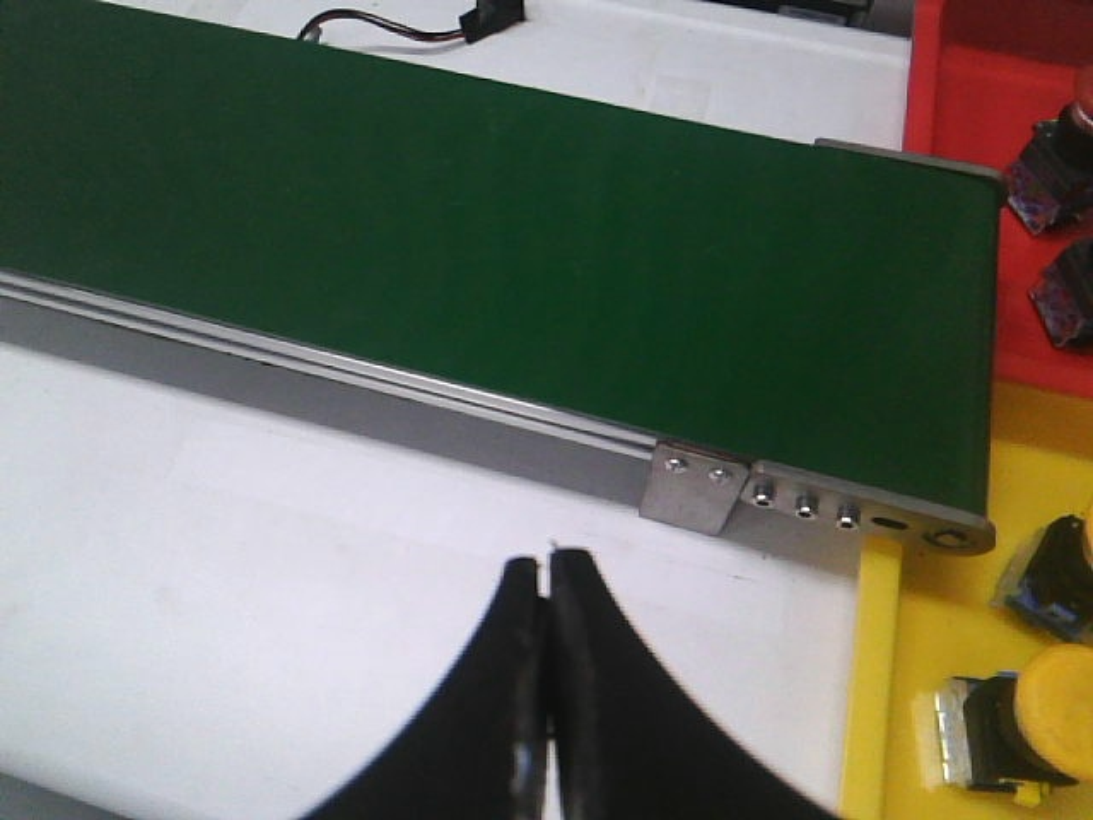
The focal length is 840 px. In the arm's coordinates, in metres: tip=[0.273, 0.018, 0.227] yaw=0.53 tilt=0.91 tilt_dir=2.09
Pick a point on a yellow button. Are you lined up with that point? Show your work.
Yellow button: at (1052, 699)
Spot straight below the gripper: (555, 769)
Error right in the image ≈ 0.141 m
Error up in the image ≈ 0.016 m
Image right, in the arm's axes = (cos(yaw), sin(yaw)) = (cos(0.53), sin(0.53)) = (0.863, 0.506)
Image up, in the arm's axes = (-sin(yaw), cos(yaw)) = (-0.506, 0.863)
Move = error right × image right + error up × image up = 0.141 × (0.863, 0.506) + 0.016 × (-0.506, 0.863) = (0.114, 0.085) m
Goal = tip + move = (0.273, 0.018) + (0.114, 0.085) = (0.387, 0.103) m
Length of the move = √(0.114² + 0.085²) = 0.142 m
Lined up (within 0.02 m)? 0.142 ≥ 0.02, so no
